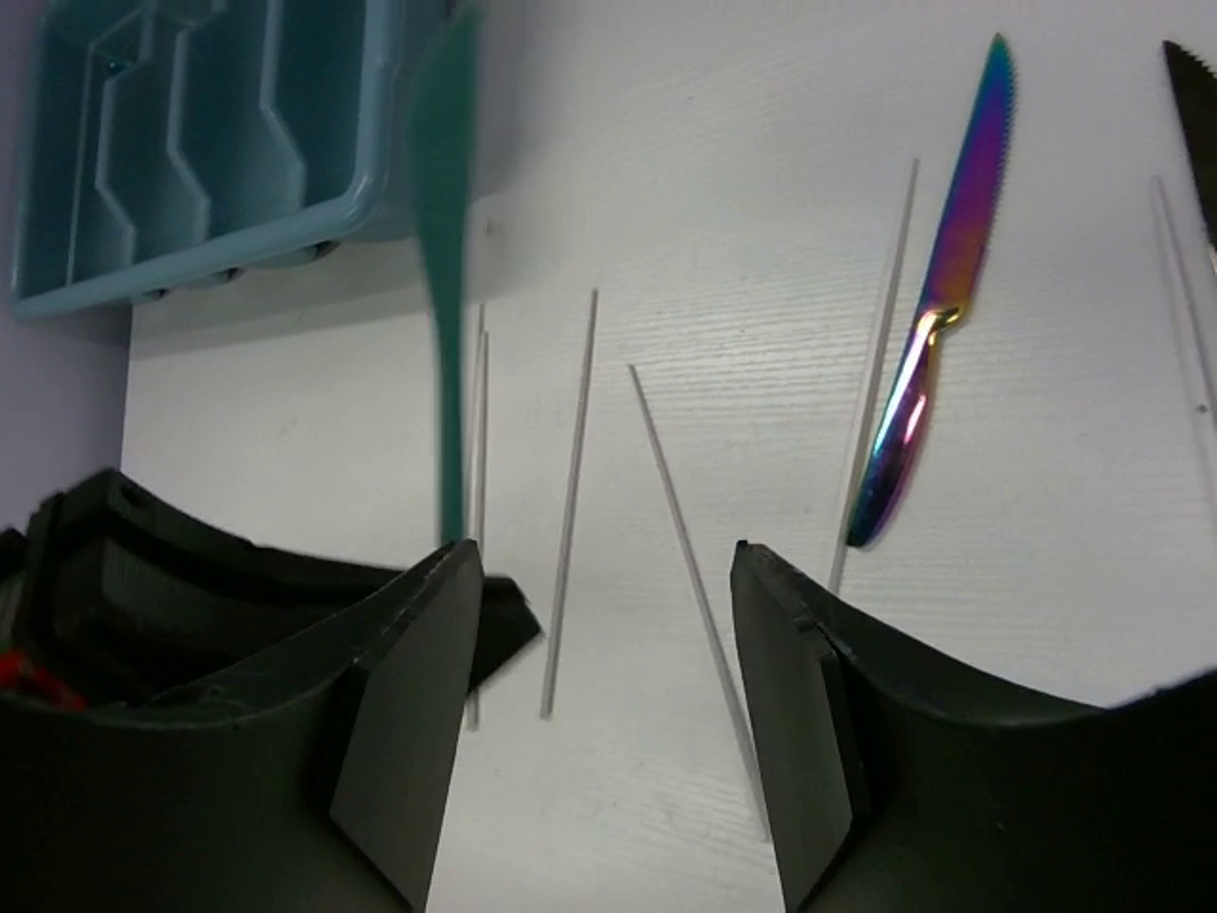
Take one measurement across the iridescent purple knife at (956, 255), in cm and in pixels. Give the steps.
True size ≈ 19.9 cm
Edges: (871, 542), (1013, 66)
Size in pixels = √((1013 − 871)² + (542 − 66)²) = 497 px
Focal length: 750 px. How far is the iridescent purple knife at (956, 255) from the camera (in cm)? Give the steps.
Distance = focal length × true size ÷ size in pixels = 750 × 19.9 ÷ 497 = 30.0 cm
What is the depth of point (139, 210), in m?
0.622
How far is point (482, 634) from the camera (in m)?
0.217
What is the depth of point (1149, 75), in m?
0.270
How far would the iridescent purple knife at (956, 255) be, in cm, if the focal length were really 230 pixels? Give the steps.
Distance = focal length × true size ÷ size in pixels = 230 × 19.9 ÷ 497 = 9.2 cm
